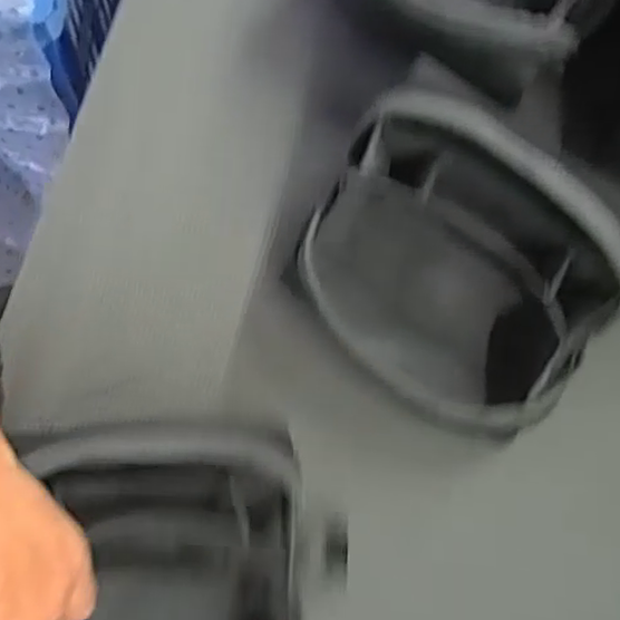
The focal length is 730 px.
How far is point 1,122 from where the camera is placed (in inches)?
37.54

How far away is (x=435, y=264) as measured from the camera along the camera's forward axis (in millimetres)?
425

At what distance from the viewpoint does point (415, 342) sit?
1.375ft

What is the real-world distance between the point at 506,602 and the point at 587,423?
13.6cm

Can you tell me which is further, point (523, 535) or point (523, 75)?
point (523, 535)

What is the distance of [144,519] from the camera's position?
0.32m

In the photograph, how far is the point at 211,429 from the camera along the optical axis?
1.056ft

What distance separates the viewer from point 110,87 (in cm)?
61.8

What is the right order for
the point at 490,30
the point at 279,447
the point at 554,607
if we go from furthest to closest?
1. the point at 554,607
2. the point at 490,30
3. the point at 279,447

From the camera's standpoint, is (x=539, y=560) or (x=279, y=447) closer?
(x=279, y=447)

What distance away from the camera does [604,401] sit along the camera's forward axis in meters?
0.53

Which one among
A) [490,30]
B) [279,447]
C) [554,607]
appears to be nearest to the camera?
[279,447]

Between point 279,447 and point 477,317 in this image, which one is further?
point 477,317

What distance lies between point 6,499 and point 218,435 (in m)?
0.11

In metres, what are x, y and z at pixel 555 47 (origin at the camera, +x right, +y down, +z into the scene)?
(0.135, -0.146, 0.423)

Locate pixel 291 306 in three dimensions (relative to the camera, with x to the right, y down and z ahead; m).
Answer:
(-0.012, -0.002, 0.432)

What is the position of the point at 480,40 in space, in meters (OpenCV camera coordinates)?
(0.090, -0.144, 0.405)

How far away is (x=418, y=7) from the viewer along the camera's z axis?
40.3cm

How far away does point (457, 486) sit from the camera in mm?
527

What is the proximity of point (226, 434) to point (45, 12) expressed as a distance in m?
0.72

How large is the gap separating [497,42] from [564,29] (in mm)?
54

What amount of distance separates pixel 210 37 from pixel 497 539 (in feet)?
1.46

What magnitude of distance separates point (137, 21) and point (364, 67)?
224 millimetres
